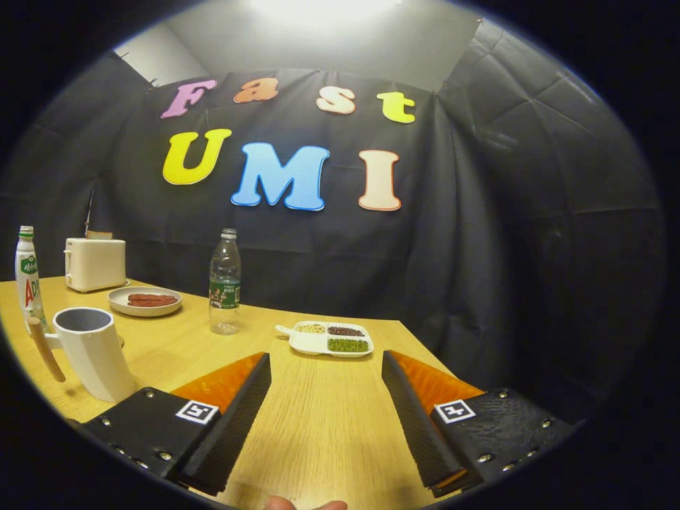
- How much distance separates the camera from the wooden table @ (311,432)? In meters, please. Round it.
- The camera is 0.16 m from the wooden table @ (311,432).
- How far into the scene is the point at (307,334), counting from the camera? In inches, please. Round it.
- 16 in.
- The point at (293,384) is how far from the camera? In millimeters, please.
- The depth is 261 mm.
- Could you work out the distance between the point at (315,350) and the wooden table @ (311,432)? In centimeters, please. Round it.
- It's about 20 cm.
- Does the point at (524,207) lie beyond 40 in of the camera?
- No
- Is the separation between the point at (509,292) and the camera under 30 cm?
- No
